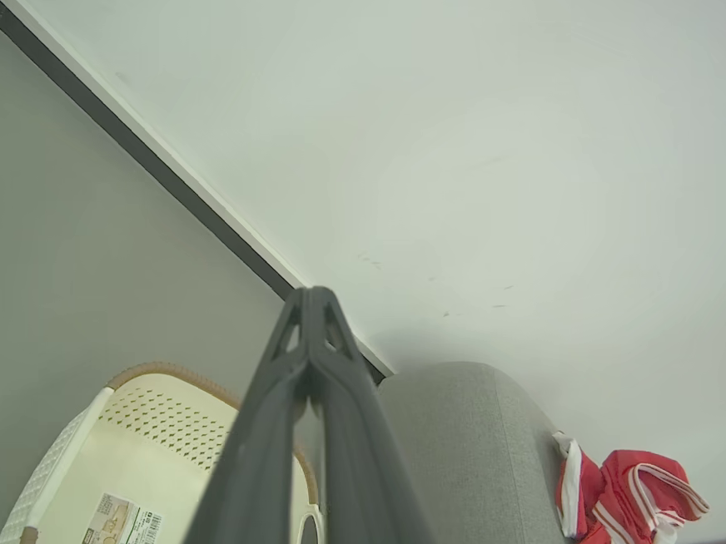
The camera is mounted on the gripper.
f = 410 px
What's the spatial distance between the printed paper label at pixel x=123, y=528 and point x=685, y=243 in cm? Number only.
90.8
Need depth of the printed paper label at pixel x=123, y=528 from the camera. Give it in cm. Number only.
41.9
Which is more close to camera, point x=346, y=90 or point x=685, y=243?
point x=346, y=90
